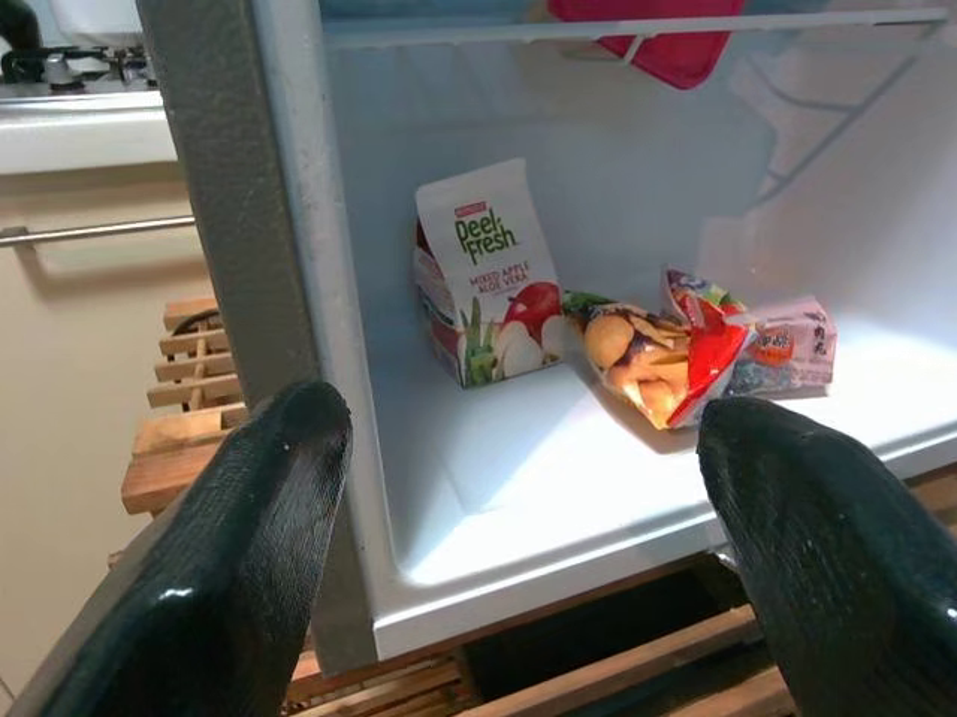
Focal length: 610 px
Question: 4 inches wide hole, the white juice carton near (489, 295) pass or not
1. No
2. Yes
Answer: 2

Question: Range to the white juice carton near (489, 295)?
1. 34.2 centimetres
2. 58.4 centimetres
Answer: 1

